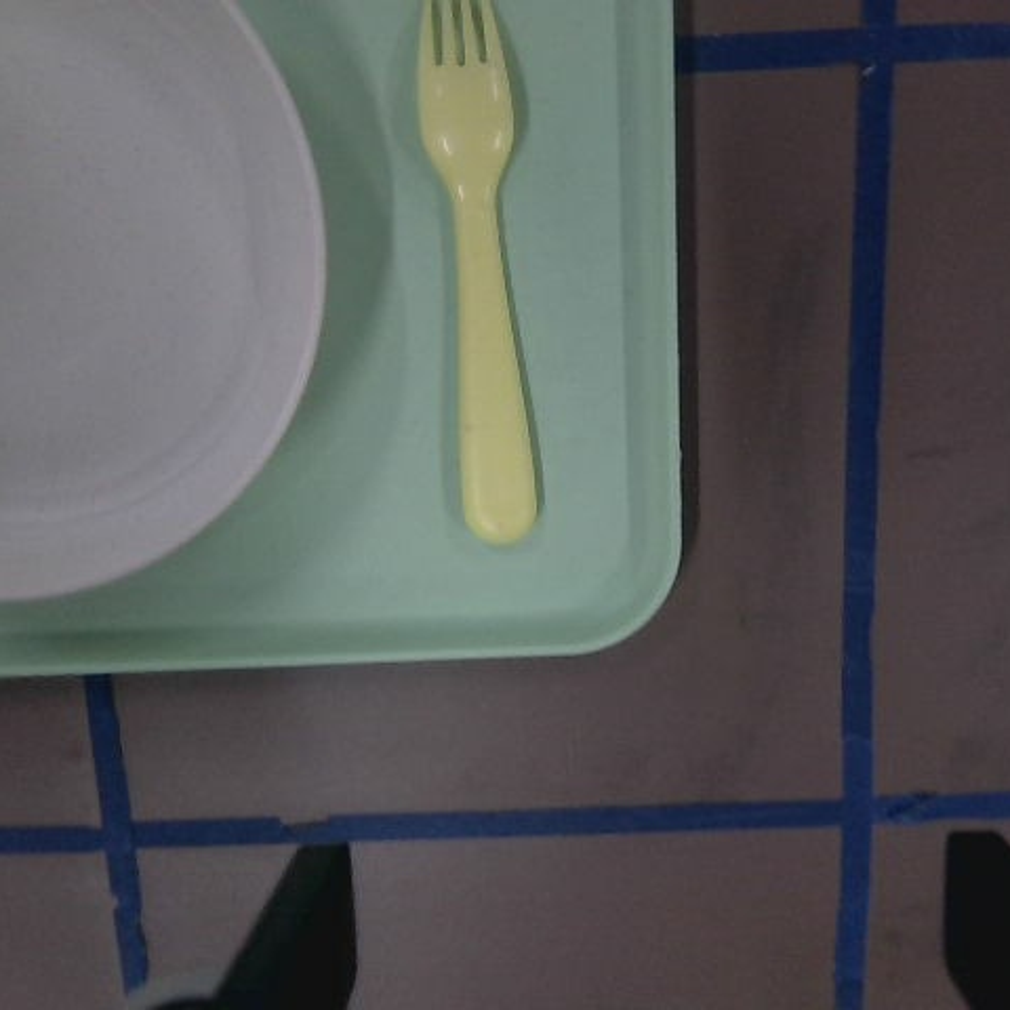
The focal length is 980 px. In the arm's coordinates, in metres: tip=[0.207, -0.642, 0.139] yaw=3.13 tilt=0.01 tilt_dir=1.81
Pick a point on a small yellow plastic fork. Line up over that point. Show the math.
Small yellow plastic fork: at (461, 78)
Spot straight below the gripper: (612, 647)
Offset right in the picture ≈ -0.039 m
Offset up in the picture ≈ 0.163 m
Picture right, in the arm's axes = (cos(yaw), sin(yaw)) = (cos(3.13), sin(3.13)) = (-1.000, 0.012)
Picture up, in the arm's axes = (-sin(yaw), cos(yaw)) = (-0.012, -1.000)
Move = offset right * picture right + offset up * picture up = -0.039 * (-1.000, 0.012) + 0.163 * (-0.012, -1.000) = (0.037, -0.163) m
Target = tip + move = (0.207, -0.642) + (0.037, -0.163) = (0.244, -0.805) m
Length of the move = sqrt(0.037^2 + (-0.163)^2) = 0.167 m
Lined up to begin with (within 0.02 m)? 0.167 >= 0.02, so no
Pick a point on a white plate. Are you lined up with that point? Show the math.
White plate: at (133, 257)
Spot straight below the gripper: (612, 647)
Offset right in the picture ≈ -0.136 m
Offset up in the picture ≈ 0.117 m
Picture right, in the arm's axes = (cos(yaw), sin(yaw)) = (cos(3.13), sin(3.13)) = (-1.000, 0.012)
Picture up, in the arm's axes = (-sin(yaw), cos(yaw)) = (-0.012, -1.000)
Move = offset right * picture right + offset up * picture up = -0.136 * (-1.000, 0.012) + 0.117 * (-0.012, -1.000) = (0.135, -0.119) m
Target = tip + move = (0.207, -0.642) + (0.135, -0.119) = (0.342, -0.761) m
Length of the move = sqrt(0.135^2 + (-0.119)^2) = 0.180 m
Lined up (within 0.02 m)? 0.180 >= 0.02, so no
